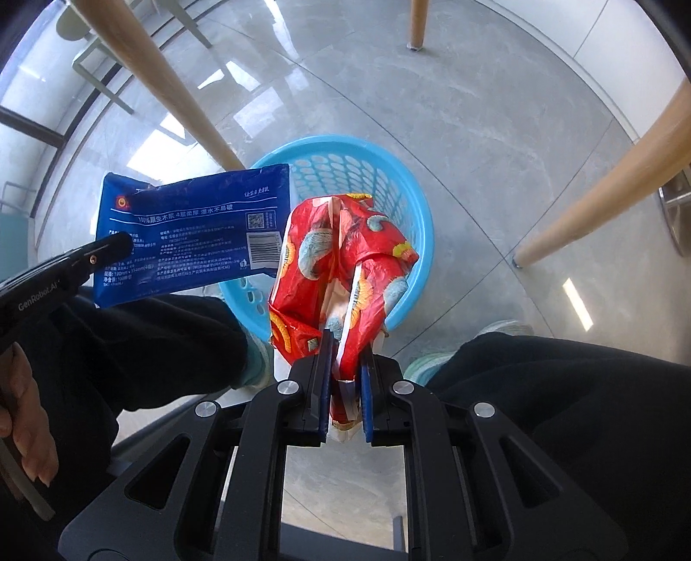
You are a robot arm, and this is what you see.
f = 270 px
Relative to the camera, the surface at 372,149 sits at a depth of 296 mm.
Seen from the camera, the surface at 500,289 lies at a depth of 494 mm.
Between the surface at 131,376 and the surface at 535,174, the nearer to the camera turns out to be the surface at 131,376.
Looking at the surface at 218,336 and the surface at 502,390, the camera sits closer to the surface at 502,390.
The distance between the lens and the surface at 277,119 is 602 mm.
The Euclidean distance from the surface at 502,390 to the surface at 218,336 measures 415 mm.
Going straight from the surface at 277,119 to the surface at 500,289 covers 680 mm.
